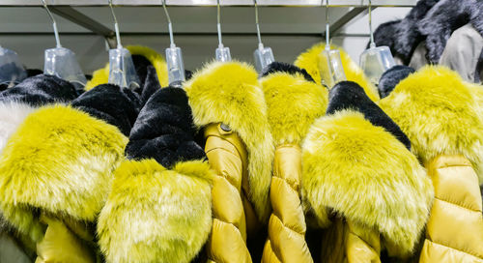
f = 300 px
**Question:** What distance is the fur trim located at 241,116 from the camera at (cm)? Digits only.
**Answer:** 53

